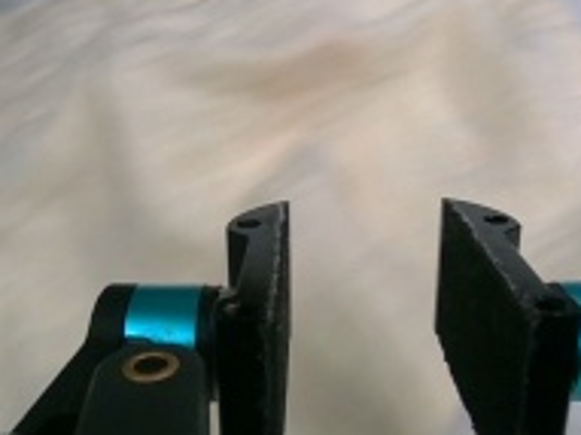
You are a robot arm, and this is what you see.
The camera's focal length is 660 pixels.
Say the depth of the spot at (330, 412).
0.171 m

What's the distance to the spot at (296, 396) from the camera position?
0.175 m

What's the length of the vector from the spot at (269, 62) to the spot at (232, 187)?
0.062 m

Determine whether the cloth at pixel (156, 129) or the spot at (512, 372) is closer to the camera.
the spot at (512, 372)

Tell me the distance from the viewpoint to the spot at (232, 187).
0.221 m

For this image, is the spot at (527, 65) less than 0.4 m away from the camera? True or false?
true

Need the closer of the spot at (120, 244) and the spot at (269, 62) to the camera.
the spot at (120, 244)

